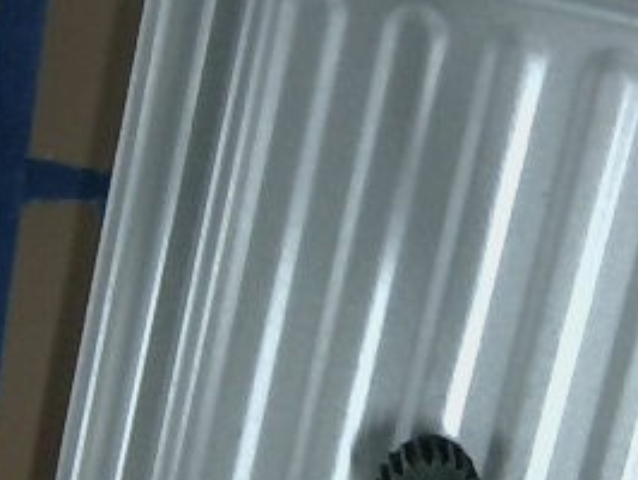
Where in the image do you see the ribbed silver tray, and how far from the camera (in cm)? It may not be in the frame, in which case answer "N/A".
x=281, y=147, 22.5 cm
